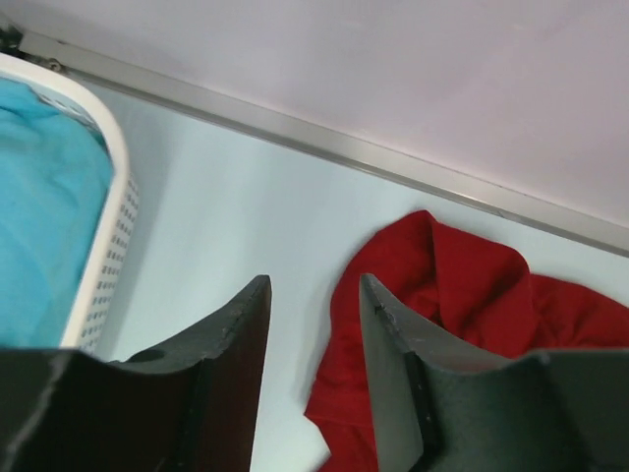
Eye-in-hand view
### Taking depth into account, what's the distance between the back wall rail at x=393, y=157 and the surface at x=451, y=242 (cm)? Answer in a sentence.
The 3D distance between the back wall rail at x=393, y=157 and the surface at x=451, y=242 comes to 9.1 centimetres.

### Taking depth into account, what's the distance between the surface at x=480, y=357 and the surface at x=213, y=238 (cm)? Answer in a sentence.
The 3D distance between the surface at x=480, y=357 and the surface at x=213, y=238 comes to 29.0 centimetres.

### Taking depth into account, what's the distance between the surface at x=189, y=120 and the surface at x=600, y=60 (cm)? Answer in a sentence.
The 3D distance between the surface at x=189, y=120 and the surface at x=600, y=60 comes to 30.3 centimetres.

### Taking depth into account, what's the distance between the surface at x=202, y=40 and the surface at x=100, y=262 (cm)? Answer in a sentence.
The 3D distance between the surface at x=202, y=40 and the surface at x=100, y=262 comes to 17.0 centimetres.

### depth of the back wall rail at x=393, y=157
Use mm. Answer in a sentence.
The back wall rail at x=393, y=157 appears at a camera distance of 348 millimetres.

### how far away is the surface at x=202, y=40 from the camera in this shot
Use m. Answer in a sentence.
From where the picture was taken, the surface at x=202, y=40 is about 0.275 metres away.

